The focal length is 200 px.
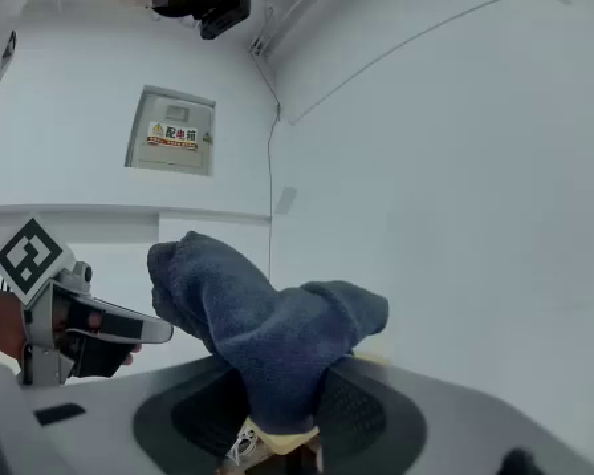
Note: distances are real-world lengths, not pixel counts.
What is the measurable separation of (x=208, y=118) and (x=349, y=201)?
1036 millimetres

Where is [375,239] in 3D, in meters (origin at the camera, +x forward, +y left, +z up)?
(0.862, -0.348, -0.006)

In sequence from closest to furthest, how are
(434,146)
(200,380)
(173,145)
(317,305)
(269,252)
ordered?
(200,380) → (317,305) → (434,146) → (173,145) → (269,252)

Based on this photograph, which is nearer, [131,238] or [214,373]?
[214,373]

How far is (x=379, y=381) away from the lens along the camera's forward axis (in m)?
0.064

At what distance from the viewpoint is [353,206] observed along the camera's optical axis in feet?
3.168

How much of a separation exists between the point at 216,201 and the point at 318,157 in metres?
0.642

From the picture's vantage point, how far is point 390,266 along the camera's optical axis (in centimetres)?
80.3

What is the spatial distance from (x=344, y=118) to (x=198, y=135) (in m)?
0.862

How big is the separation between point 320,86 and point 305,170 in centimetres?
59.0

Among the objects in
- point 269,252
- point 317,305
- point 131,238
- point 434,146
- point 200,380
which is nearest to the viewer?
point 200,380

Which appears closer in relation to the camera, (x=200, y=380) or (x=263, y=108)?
(x=200, y=380)

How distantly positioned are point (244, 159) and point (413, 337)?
4.278 feet

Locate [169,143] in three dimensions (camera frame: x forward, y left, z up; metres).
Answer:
(0.958, 0.711, 0.546)

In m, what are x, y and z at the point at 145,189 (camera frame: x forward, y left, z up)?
(0.808, 0.728, 0.249)

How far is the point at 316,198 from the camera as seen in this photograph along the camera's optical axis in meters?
1.152

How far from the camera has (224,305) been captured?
86 mm

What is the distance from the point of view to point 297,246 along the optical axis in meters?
1.237

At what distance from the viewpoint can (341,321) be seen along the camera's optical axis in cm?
8.9

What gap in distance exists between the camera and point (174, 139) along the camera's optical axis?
3.223 feet

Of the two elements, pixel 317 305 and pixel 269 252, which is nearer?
pixel 317 305

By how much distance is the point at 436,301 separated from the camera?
2.103 feet

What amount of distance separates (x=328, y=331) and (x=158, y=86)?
151.7cm
